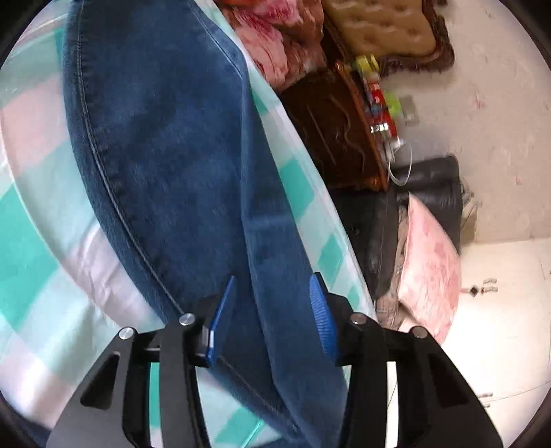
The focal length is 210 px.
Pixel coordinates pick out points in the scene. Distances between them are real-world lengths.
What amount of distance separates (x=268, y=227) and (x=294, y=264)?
0.041 metres

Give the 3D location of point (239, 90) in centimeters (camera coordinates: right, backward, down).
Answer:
(-3.3, -16.0, -12.3)

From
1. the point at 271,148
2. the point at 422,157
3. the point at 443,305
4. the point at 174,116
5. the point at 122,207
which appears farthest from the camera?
the point at 422,157

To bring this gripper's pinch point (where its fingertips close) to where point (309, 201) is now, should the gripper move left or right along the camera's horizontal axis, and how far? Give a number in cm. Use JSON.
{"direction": "right", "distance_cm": 3.8}

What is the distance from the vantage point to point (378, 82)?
2.370 ft

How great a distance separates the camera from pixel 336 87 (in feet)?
1.964

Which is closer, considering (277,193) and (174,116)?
(174,116)

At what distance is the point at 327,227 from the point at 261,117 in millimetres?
153

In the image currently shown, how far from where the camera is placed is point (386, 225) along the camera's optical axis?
71.0 centimetres

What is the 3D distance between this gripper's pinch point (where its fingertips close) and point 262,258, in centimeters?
3.4

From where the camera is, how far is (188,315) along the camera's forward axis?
74mm

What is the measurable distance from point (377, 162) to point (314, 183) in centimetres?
66.0

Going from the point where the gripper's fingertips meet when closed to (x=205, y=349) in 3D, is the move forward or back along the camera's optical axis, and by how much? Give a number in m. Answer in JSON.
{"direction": "back", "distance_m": 0.068}

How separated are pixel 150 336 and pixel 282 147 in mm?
199

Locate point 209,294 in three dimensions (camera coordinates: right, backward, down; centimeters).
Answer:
(-4.3, -12.9, 4.4)

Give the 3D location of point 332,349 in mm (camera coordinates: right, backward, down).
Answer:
(22, -69, 47)

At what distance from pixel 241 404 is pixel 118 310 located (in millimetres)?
130

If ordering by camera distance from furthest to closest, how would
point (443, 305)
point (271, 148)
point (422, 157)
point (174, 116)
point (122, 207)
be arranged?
1. point (422, 157)
2. point (443, 305)
3. point (271, 148)
4. point (174, 116)
5. point (122, 207)

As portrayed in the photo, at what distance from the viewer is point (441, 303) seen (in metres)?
0.617

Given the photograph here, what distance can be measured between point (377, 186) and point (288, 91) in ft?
1.770

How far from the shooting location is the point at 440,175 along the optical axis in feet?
2.663

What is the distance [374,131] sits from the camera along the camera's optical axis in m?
0.752

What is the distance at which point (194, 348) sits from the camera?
0.063 meters

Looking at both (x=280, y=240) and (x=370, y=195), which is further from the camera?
(x=370, y=195)

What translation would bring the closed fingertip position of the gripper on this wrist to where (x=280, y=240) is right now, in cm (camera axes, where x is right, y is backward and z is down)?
(0.4, -4.2, -2.4)

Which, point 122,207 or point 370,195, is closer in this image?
point 122,207

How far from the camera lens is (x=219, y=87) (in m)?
0.147
